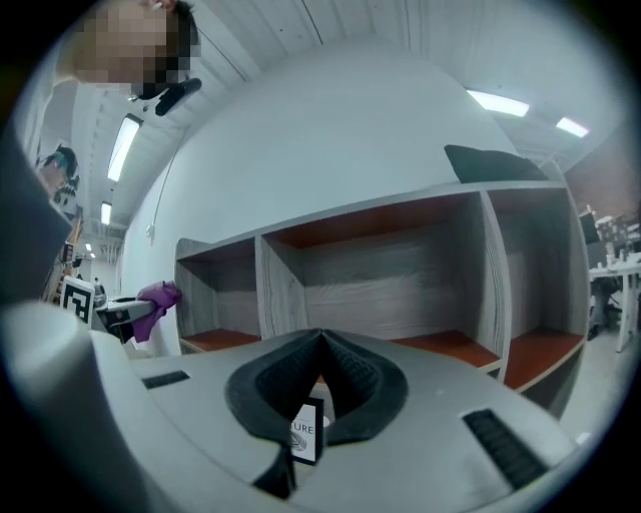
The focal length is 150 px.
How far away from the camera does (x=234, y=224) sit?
44.0 cm

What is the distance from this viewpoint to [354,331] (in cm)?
27.5

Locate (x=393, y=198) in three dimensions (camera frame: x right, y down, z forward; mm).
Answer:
(83, -62, 158)

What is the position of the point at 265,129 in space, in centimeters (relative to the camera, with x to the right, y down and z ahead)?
(-21.5, -48.9, 47.9)

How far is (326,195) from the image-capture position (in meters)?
0.346

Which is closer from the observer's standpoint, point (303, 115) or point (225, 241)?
point (225, 241)

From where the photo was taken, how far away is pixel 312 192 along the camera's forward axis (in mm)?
360

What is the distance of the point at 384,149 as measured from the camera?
0.314m

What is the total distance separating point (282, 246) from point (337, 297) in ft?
0.479

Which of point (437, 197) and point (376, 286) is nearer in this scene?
point (437, 197)

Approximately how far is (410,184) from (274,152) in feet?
1.372

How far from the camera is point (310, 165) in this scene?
0.375 metres

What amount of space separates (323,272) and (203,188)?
68.9 centimetres

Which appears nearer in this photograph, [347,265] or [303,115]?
[347,265]

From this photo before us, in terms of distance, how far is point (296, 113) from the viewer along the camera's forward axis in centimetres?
43.8

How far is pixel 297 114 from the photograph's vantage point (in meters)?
0.435

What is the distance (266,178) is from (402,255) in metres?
0.427

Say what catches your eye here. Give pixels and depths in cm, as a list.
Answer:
- shelf (381,266): 27.9 cm
